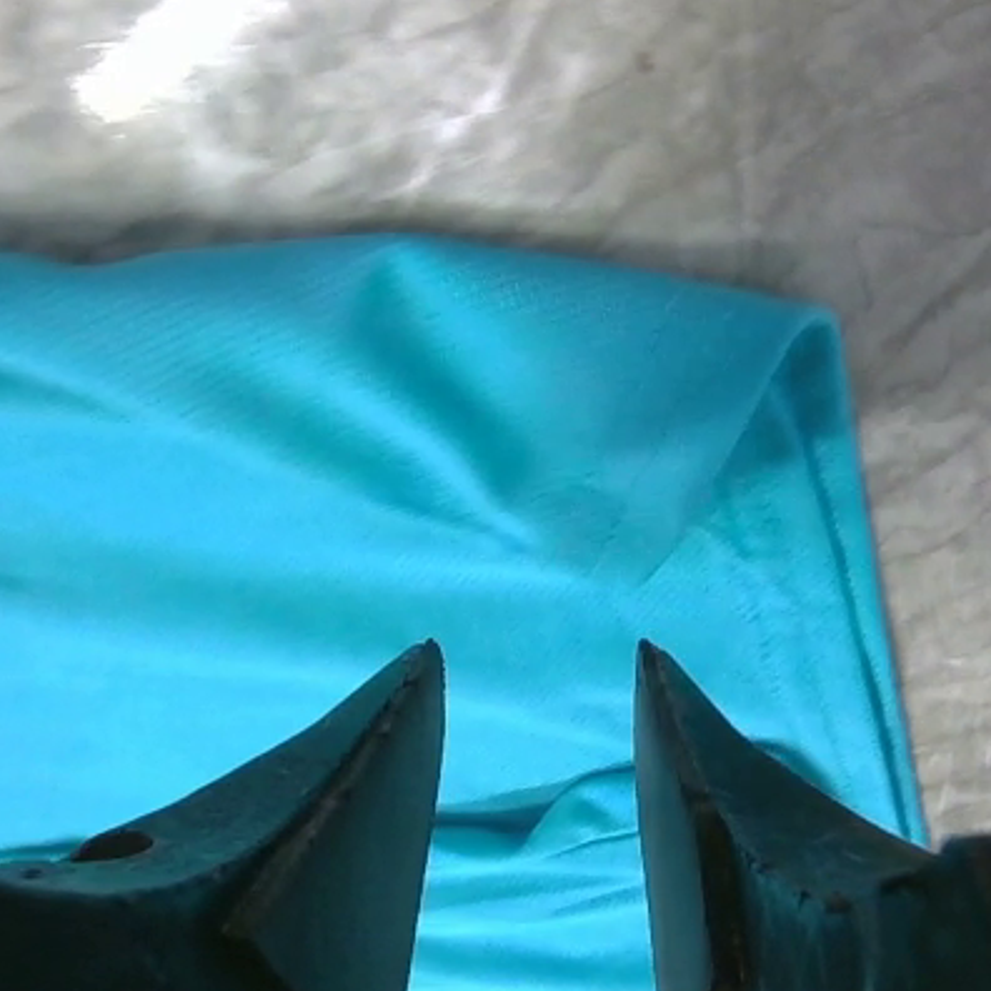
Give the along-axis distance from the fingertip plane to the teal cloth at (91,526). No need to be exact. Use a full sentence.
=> The gripper's remaining advance to be level with the teal cloth at (91,526) is 5 centimetres.
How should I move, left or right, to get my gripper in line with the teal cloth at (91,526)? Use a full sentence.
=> Aligning the TCP with the teal cloth at (91,526) requires a shift to the left.
